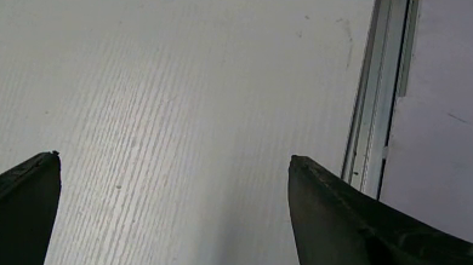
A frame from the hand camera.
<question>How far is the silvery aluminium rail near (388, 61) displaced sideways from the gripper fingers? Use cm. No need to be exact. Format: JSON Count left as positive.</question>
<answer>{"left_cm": -13}</answer>
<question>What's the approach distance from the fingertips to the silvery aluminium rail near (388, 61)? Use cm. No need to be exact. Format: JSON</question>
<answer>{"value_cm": 14}</answer>
